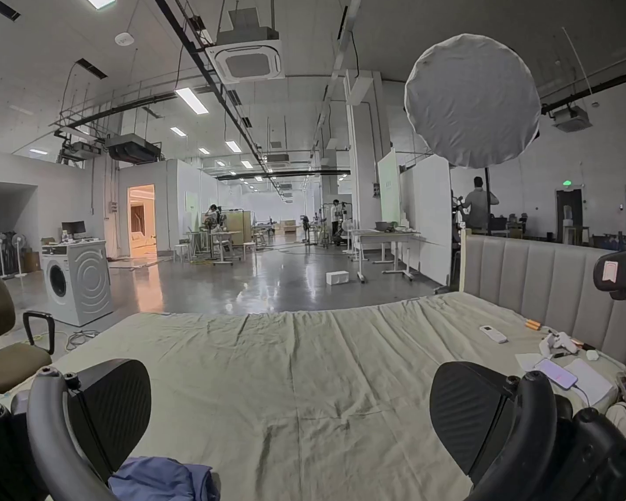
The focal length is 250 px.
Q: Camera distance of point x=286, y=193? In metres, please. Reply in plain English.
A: Around 7.91m.
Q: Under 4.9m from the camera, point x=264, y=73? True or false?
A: true
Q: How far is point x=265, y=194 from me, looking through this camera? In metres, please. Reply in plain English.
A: About 7.80m from the camera.
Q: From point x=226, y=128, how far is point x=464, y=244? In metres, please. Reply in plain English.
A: Around 7.82m, point to point.
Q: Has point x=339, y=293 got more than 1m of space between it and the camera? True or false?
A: true
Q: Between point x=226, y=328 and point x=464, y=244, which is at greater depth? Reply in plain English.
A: Point x=464, y=244 is more distant.
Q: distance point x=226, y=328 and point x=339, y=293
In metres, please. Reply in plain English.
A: 2.34m
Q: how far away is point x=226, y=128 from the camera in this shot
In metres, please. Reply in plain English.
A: Estimated at 7.07m.
